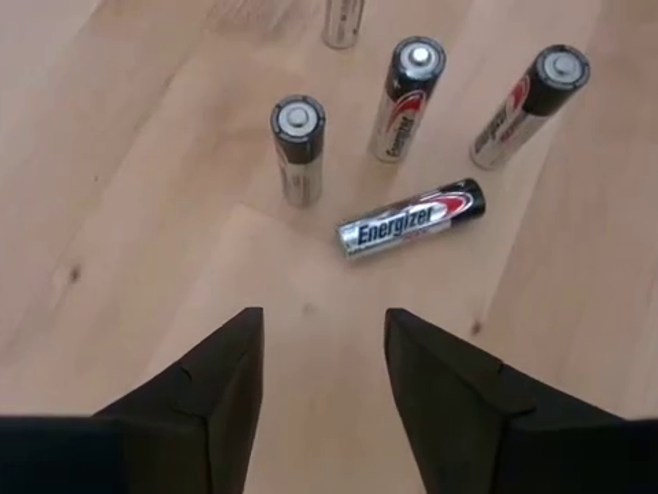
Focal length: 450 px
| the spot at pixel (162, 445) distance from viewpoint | 0.040 m |
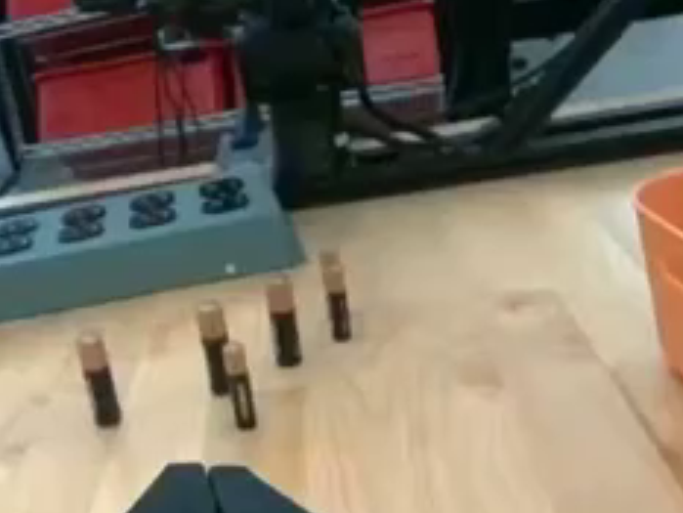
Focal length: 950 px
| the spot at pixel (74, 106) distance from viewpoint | 2.908 m |
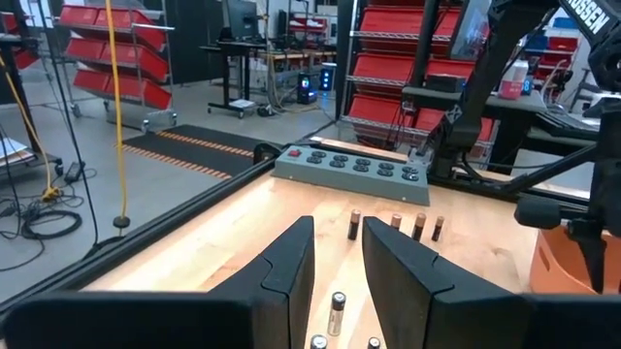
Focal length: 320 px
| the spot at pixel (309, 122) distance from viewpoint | 4.701 m |
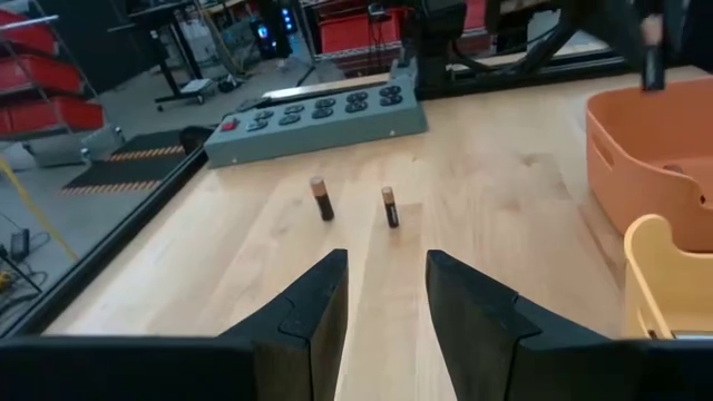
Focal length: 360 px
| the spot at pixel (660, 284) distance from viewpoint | 0.219 m |
